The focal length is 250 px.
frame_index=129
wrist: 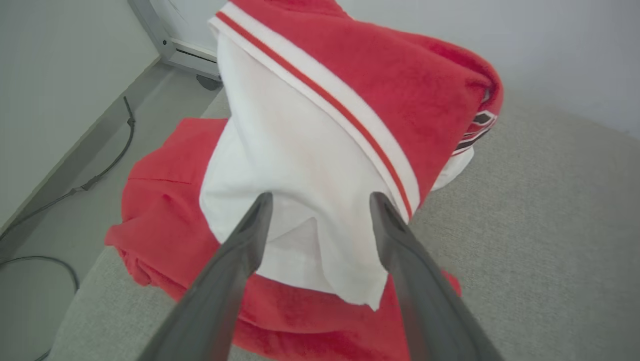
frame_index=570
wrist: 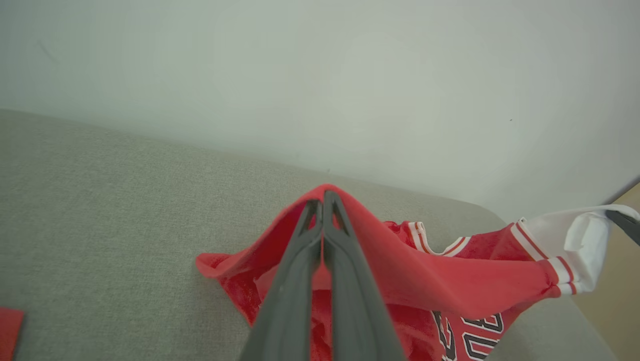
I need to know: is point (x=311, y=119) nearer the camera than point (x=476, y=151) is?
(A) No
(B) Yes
B
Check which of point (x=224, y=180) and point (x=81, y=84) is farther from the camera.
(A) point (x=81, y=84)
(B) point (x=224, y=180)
A
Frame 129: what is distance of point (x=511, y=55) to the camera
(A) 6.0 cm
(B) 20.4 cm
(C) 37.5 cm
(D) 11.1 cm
C
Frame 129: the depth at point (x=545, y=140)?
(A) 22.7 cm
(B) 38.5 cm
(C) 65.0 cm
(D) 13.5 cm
A
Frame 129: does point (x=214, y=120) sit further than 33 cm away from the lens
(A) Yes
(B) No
B
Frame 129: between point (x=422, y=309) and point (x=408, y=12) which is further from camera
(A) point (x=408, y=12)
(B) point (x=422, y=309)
A
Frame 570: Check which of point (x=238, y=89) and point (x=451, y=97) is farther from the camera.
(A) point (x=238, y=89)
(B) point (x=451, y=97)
B
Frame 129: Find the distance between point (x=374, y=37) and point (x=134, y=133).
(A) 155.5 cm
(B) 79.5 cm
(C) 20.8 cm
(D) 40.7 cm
B
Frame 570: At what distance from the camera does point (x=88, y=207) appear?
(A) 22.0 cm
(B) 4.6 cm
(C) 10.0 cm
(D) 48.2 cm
A
